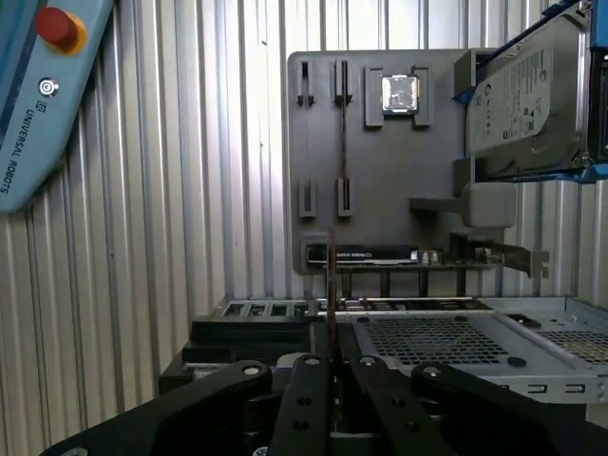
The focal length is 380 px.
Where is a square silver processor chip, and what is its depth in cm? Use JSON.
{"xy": [400, 87], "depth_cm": 34.6}
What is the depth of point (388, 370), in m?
0.105
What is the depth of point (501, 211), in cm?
23.1
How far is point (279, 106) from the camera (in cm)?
36.5
